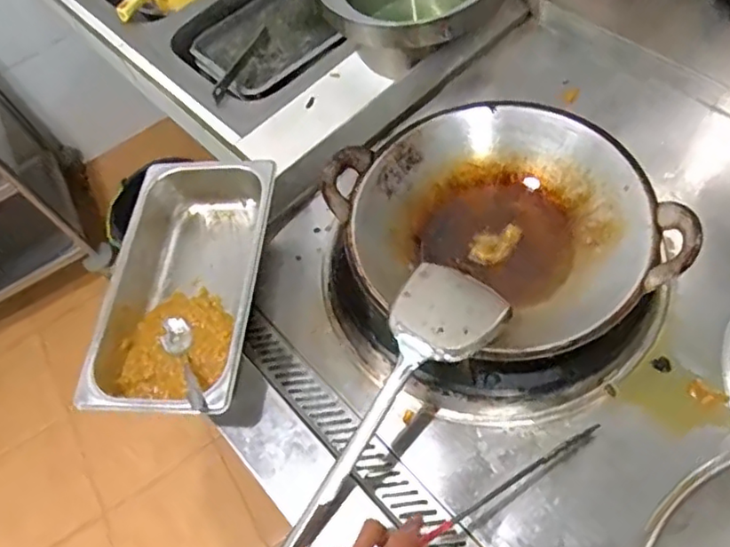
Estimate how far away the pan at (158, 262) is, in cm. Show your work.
Opposite edges: (199, 161), (150, 411)
Physical size ≈ 31.2 cm
Size in pixels = √((199 − 150)² + (411 − 161)²) = 255 px
Focal length ≈ 610 px
Distance = focal length × physical size ÷ size in pixels = 610 × 31.2 ÷ 255 = 74.6 cm
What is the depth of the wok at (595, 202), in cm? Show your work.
Opposite edges: (343, 230), (703, 230)
Physical size ≈ 41.9 cm
Size in pixels = 703 − 343 = 360 px
Distance = focal length × physical size ÷ size in pixels = 610 × 41.9 ÷ 360 = 71.0 cm
